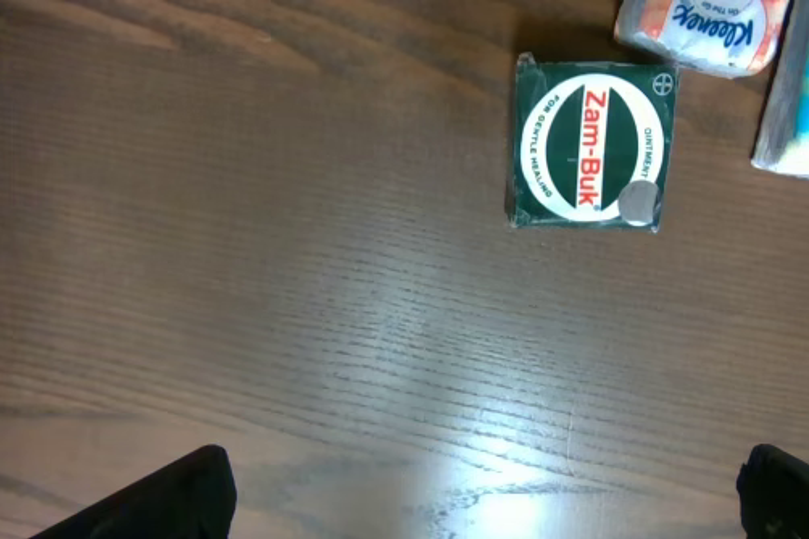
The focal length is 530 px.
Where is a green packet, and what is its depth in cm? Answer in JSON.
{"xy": [593, 131], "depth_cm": 19.9}
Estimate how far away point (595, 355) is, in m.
0.251
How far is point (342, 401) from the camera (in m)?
0.261
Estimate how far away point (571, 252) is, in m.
0.237
